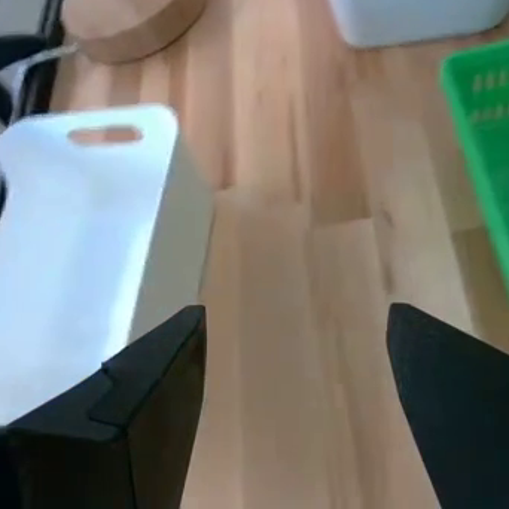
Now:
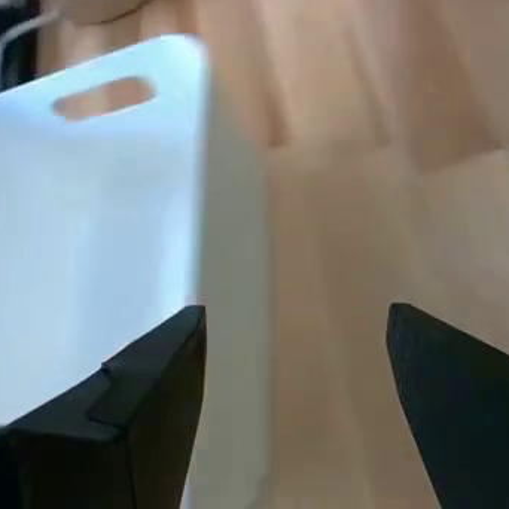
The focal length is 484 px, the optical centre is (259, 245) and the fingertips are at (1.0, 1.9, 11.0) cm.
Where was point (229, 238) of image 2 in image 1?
[175, 251]
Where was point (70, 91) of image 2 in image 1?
[82, 126]
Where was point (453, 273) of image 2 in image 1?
[322, 300]
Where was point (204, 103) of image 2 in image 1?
[174, 159]
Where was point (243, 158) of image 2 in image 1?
[196, 195]
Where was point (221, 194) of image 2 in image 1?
[173, 220]
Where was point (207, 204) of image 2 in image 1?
[162, 229]
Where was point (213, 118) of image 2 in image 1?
[178, 170]
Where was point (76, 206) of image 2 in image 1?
[71, 209]
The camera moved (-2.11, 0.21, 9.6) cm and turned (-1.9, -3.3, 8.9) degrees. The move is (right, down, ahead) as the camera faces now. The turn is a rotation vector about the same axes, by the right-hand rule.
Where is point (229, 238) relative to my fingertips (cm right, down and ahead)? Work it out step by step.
Same point in image 1: (175, 251)
Lens distortion: small
With the camera's turn undone = (175, 251) rotated by (1.9, 3.3, -8.9) degrees = (204, 246)
Disparity in x = 204 - 229 = -25 px
Pixels from centre = 204 - 259 = -55 px
Depth = (focal length * move right - pixels from centre * move ahead) / disparity = (484 * (-2.11) - (-55) * 9.6) / (-25) = (-1021.24 - (-528)) / (-25) = -493.24 / (-25) = 19.7 cm
Right of the camera = (x - centre x) * depth / focal length = (229 - 259) * 19.7 / 484 = -1.2 cm
Down from the camera = (y - centre y) * depth / focal length = (238 - 245) * 19.7 / 484 = -0.3 cm
Offset = (right, down, depth) - fingertips = (-1.2, -0.3, 19.7) - (1.0, 1.9, 11.0) = (-2.2, -2.2, 8.7) cm
Between the fingers? no
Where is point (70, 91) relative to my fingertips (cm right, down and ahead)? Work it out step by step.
Same point in image 1: (82, 126)
Lens distortion: small
With the camera's turn undone = (82, 126) rotated by (1.9, 3.3, -8.9) degrees = (94, 138)
Disparity in y = 138 - 91 = 47 px
Pixels from centre = 138 - 245 = -107 px
Depth = (focal length * move down - pixels from centre * move ahead) / disparity = (484 * 0.21 - (-107) * 9.6) / 47 = (101.64 - (-1027.2)) / 47 = 1128.84 / 47 = 24.0 cm
Right of the camera = (x - centre x) * depth / focal length = (70 - 259) * 24.0 / 484 = -9.4 cm
Down from the camera = (y - centre y) * depth / focal length = (91 - 245) * 24.0 / 484 = -7.6 cm
Offset = (right, down, depth) - fingertips = (-9.4, -7.6, 24.0) - (1.0, 1.9, 11.0) = (-10.4, -9.5, 13.0) cm
Between the fingers? no
